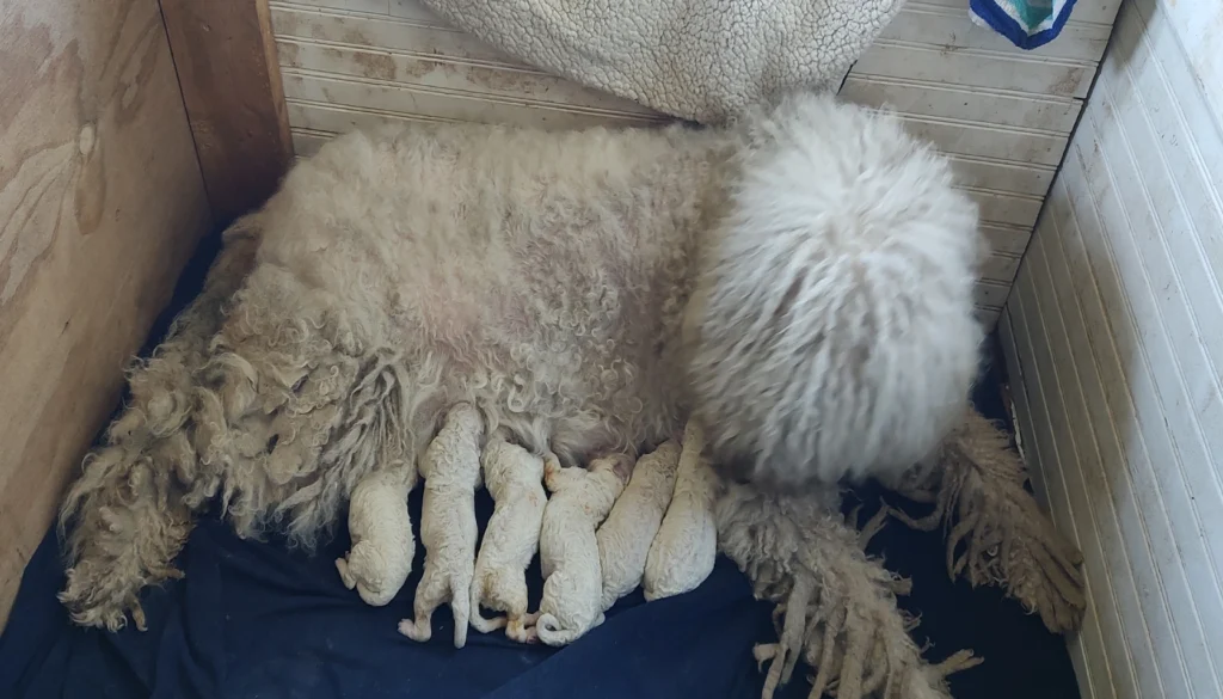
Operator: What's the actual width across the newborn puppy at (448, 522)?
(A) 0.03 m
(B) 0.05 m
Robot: B
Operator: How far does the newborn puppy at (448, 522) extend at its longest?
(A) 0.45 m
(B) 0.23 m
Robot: B
